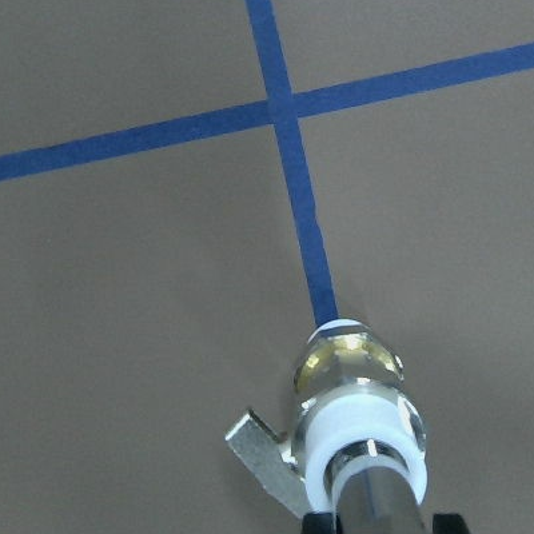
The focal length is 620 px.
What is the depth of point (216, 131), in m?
0.249
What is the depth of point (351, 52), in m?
0.246
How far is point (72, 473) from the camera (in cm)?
26.5
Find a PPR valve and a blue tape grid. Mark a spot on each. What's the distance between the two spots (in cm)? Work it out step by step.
PPR valve: at (358, 422), depth ≈ 18.0 cm
Blue tape grid: at (283, 108), depth ≈ 24.8 cm
Gap across the image ≈ 10.7 cm
Depth gap = 24.8 − 18.0 = 6.8 cm
Straight-line distance = √(gap across the image² + depth gap²) = √(10.7² + 6.8²) = 12.7 cm
